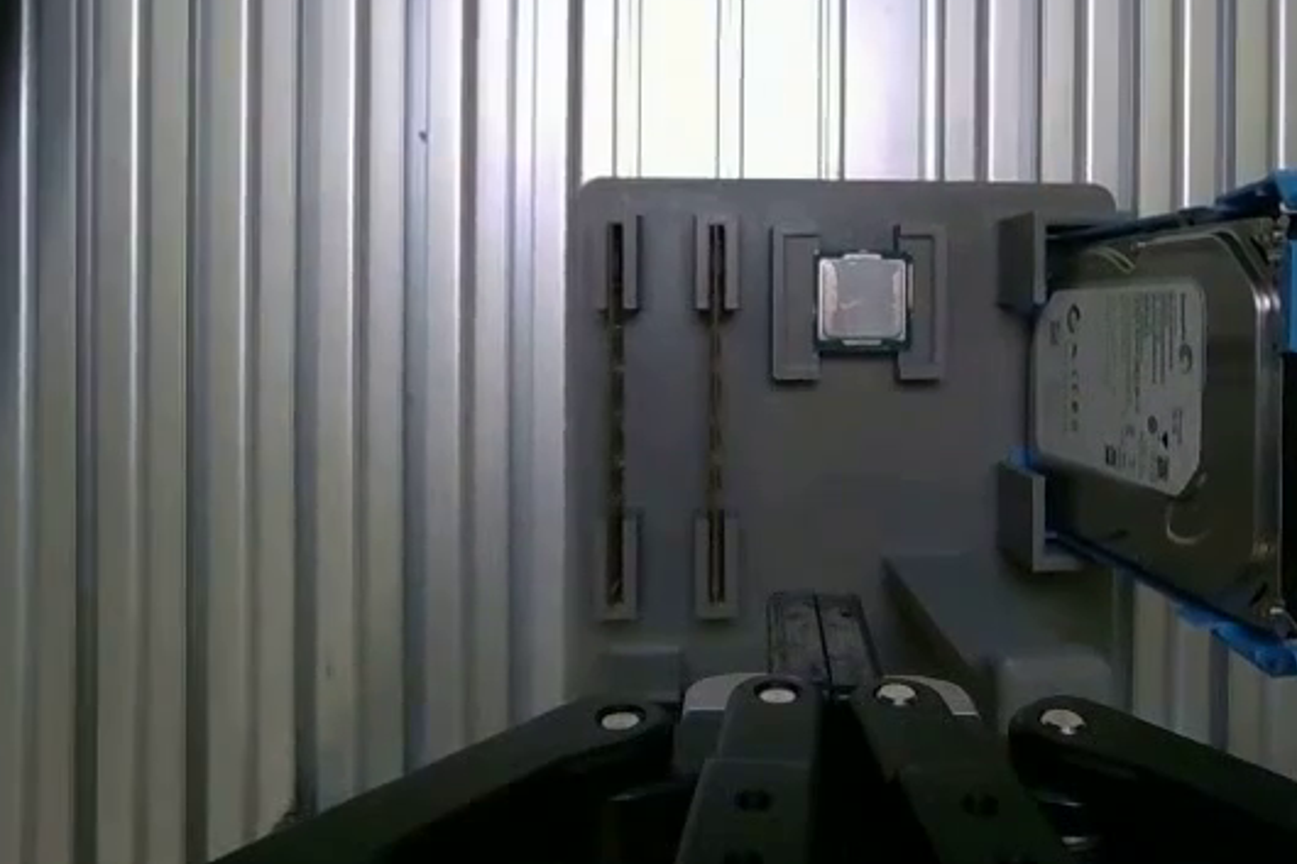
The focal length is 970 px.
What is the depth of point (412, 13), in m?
0.362
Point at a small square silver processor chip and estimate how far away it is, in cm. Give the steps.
Pixel: (860, 287)
Edges: (863, 253), (863, 348)
Apparent span = 348 - 253 = 95 px
True span ≈ 3.5 cm
Distance = focal length · true span / apparent span = 970 · 3.5 / 95 = 35.7 cm
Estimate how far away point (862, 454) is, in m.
0.367
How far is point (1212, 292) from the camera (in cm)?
24.7
